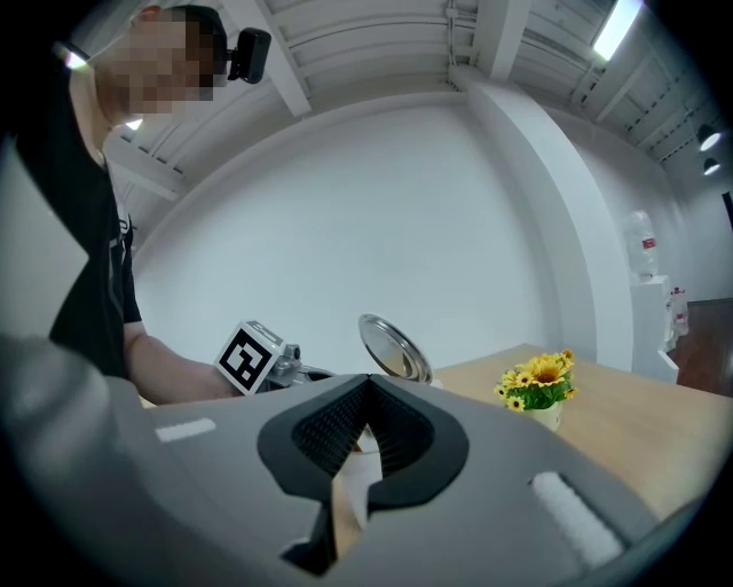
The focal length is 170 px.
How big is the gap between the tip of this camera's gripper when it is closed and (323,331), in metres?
0.951

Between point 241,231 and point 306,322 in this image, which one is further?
point 241,231

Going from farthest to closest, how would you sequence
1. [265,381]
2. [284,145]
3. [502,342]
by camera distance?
[284,145] > [502,342] > [265,381]

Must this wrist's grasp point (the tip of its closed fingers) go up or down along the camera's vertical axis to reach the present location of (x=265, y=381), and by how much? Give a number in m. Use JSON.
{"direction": "down", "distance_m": 0.042}

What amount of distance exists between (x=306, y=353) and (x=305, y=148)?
151.0 centimetres

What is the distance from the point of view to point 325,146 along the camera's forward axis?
1.053m

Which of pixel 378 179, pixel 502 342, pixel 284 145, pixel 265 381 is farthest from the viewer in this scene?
pixel 284 145

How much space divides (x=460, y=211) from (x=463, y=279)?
1.289 ft

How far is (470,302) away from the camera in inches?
33.20

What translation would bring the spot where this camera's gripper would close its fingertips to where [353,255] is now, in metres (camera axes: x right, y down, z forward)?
(-0.073, -0.255, 0.876)

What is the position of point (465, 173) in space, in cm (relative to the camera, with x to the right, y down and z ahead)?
(61.2, -72.5, 87.2)

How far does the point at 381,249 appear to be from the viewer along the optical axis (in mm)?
953

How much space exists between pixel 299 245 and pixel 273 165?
2.667 ft

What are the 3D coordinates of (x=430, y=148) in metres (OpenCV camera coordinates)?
(0.417, -0.940, 0.921)

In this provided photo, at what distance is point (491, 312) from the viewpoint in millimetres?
810

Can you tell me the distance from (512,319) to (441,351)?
438 mm

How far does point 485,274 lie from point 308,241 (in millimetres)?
1054

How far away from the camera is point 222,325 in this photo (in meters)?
1.168

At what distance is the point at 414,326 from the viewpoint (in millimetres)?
903

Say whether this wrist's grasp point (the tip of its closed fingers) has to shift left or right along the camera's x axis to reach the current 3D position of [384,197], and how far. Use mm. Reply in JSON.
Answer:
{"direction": "right", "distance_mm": 109}

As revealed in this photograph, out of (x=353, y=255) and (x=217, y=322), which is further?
(x=217, y=322)

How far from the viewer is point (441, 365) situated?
2.840 ft

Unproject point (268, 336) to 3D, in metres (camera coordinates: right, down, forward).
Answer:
(-0.120, 0.056, 0.190)

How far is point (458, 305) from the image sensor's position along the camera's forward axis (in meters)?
0.858

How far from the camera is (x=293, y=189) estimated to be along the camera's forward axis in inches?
42.65

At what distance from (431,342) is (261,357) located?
883 millimetres

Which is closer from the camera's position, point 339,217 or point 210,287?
point 339,217
